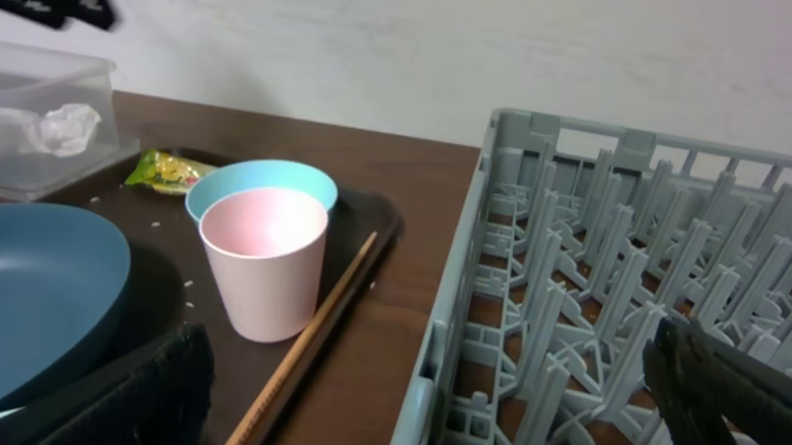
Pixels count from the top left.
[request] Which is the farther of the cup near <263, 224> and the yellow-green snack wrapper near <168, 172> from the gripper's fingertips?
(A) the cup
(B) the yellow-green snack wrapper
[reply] (B)
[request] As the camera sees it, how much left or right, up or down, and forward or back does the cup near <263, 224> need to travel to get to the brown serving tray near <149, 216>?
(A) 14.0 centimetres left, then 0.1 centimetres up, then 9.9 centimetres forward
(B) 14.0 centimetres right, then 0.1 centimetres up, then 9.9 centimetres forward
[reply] (A)
